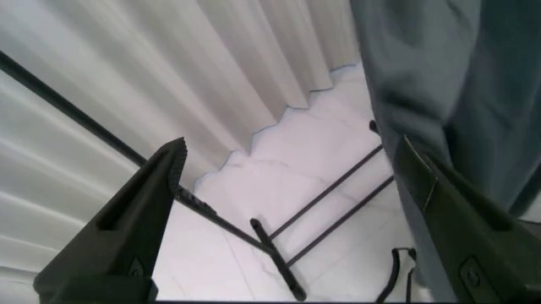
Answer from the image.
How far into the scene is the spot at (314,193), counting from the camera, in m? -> about 1.216m
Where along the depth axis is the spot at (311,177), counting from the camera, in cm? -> about 126.9cm
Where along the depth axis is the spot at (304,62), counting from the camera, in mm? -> about 1386mm
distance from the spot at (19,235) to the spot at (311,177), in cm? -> about 127.0cm
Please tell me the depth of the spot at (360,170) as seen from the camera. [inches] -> about 46.9in
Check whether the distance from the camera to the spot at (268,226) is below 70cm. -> no
